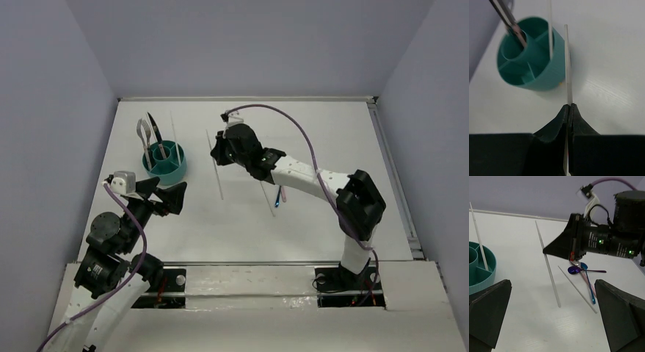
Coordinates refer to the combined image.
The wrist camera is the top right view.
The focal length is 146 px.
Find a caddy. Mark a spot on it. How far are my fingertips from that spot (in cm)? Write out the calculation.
Where the fingertips would meet: at (570, 107), depth: about 14.9 cm
Caddy: at (542, 79), depth: about 26.9 cm
Forward = object depth - fingertip depth = 26.9 - 14.9 = 12.0 cm
Right of the fingertips: about -5.7 cm
Down from the fingertips: about -3.8 cm
Total distance = sqrt(forward^2 + right^2 + down^2) = sqrt(12.0^2 + (-5.7)^2 + (-3.8)^2) = 13.8 cm
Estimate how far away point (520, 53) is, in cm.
30.5
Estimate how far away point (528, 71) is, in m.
0.339
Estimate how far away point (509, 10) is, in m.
0.239
